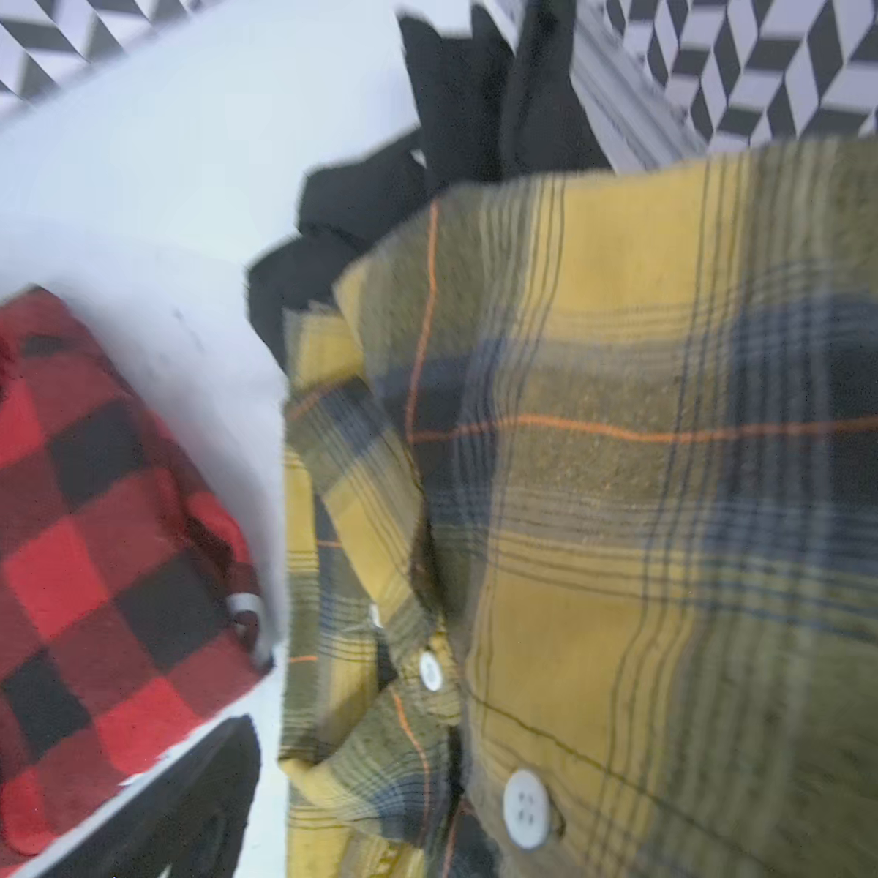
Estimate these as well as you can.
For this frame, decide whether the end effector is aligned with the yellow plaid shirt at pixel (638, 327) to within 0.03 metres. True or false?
False.

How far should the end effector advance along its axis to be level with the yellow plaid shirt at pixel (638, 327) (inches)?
1.7 inches.

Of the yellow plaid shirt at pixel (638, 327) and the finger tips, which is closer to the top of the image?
The yellow plaid shirt at pixel (638, 327).

